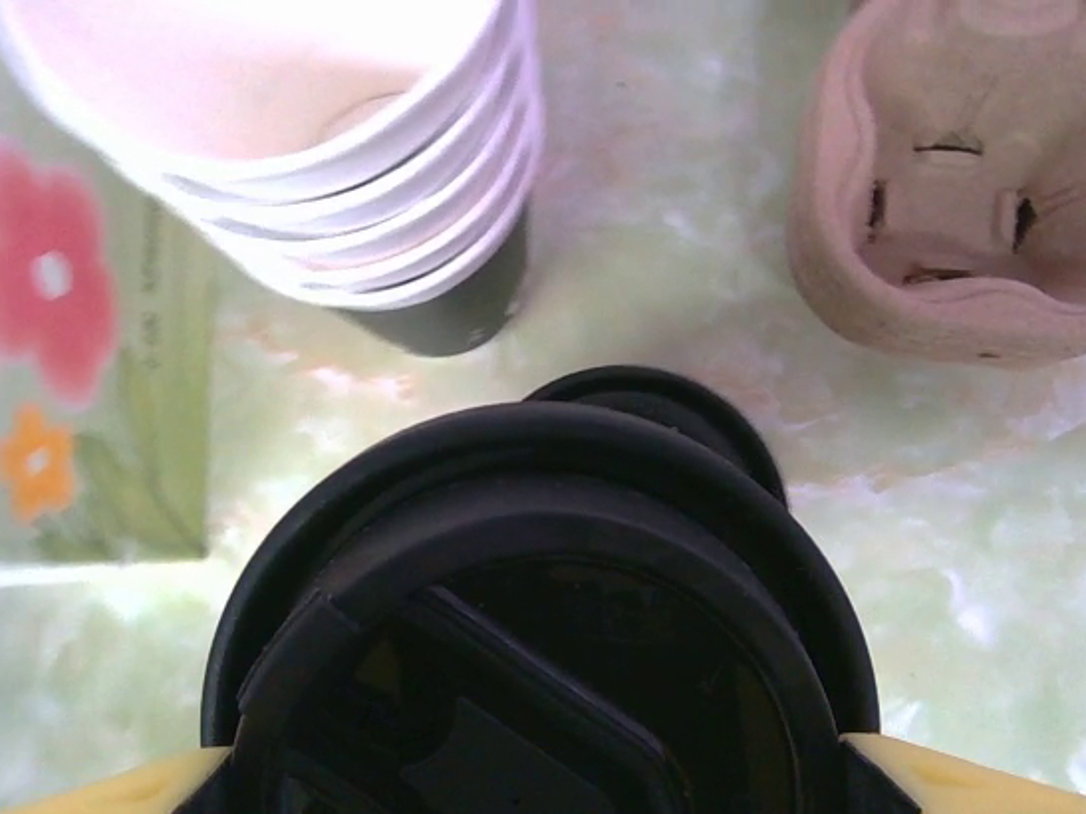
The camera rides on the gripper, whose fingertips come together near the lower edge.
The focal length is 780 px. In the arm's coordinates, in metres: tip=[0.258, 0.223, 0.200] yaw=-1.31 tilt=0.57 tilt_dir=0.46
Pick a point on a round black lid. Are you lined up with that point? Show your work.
Round black lid: at (539, 685)
Spot straight below the gripper: (538, 780)
Offset right in the picture ≈ 0.001 m
Offset up in the picture ≈ 0.012 m
Picture right, in the arm's axes = (cos(yaw), sin(yaw)) = (cos(-1.31), sin(-1.31)) = (0.258, -0.966)
Picture up, in the arm's axes = (-sin(yaw), cos(yaw)) = (0.966, 0.258)
Move = offset right × picture right + offset up × picture up = 0.001 × (0.258, -0.966) + 0.012 × (0.966, 0.258) = (0.012, 0.002) m
New position = tip + move = (0.258, 0.223) + (0.012, 0.002) = (0.270, 0.225) m
Length of the move = √(0.012² + 0.002²) = 0.012 m
Lined up (within 0.02 m)? 0.012 < 0.02, so yes
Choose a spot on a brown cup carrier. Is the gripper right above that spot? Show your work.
Brown cup carrier: at (985, 179)
Spot straight below the gripper: (538, 780)
Offset right in the picture ≈ 0.131 m
Offset up in the picture ≈ 0.149 m
Picture right, in the arm's axes = (cos(yaw), sin(yaw)) = (cos(-1.31), sin(-1.31)) = (0.258, -0.966)
Picture up, in the arm's axes = (-sin(yaw), cos(yaw)) = (0.966, 0.258)
Move = offset right × picture right + offset up × picture up = 0.131 × (0.258, -0.966) + 0.149 × (0.966, 0.258) = (0.178, -0.088) m
New position = tip + move = (0.258, 0.223) + (0.178, -0.088) = (0.436, 0.135) m
Length of the move = √(0.178² + (-0.088)²) = 0.199 m
Lined up (within 0.02 m)? 0.199 ≥ 0.02, so no
